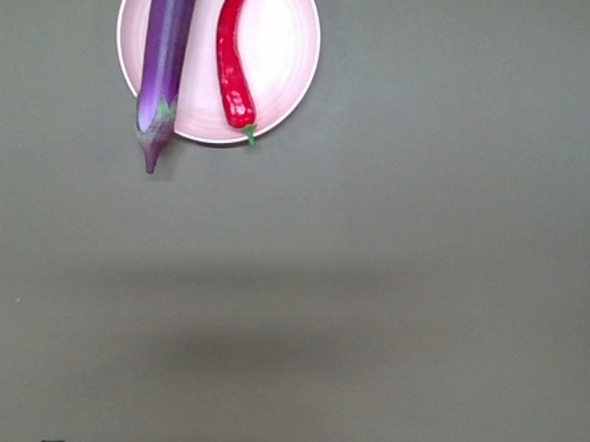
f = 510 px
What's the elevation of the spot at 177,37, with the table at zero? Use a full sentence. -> Measured up from the table, the spot at 177,37 is at 4.7 centimetres.
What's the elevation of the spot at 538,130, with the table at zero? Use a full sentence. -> Measured up from the table, the spot at 538,130 is at 0.0 centimetres.
